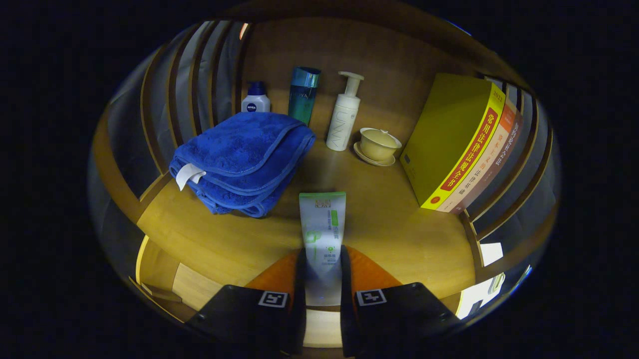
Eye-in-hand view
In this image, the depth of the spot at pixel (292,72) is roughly 11.6 in.
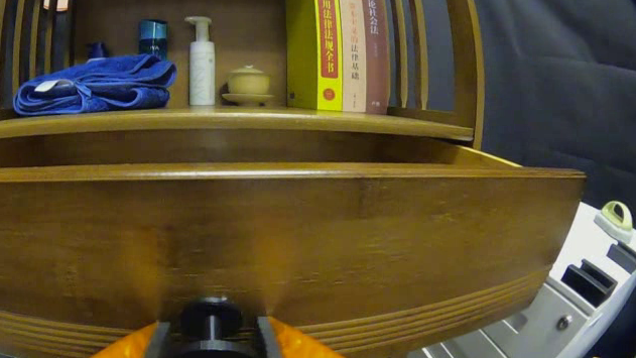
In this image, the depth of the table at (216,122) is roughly 9.7 in.
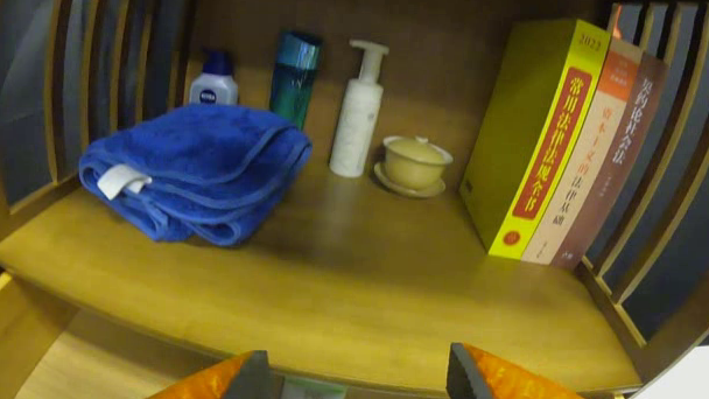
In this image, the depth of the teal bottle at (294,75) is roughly 17.4 in.
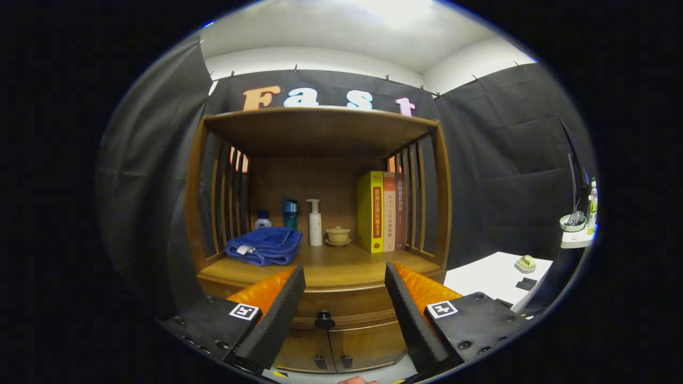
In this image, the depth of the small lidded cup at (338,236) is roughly 22.8 in.
